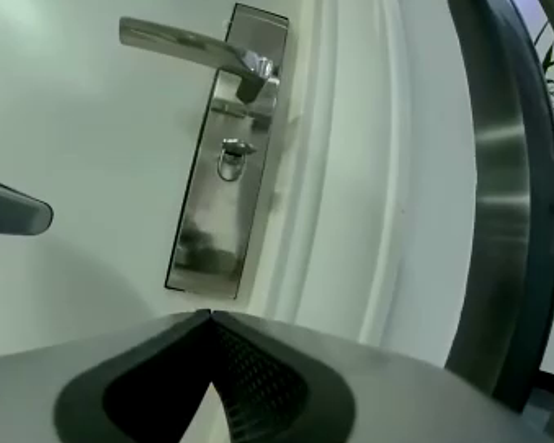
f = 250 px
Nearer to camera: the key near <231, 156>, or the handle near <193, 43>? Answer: The handle sits closer.
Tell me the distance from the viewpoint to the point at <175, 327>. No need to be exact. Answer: Looks like 9 cm.
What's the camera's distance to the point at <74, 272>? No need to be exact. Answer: Somewhere near 18 cm.
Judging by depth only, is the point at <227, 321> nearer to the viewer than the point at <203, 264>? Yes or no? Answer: yes
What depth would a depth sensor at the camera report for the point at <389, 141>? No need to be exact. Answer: It's 24 cm away.
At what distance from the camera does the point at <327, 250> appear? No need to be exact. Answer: Looks like 23 cm.
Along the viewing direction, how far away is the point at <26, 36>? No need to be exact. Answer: I'd estimate 14 cm.
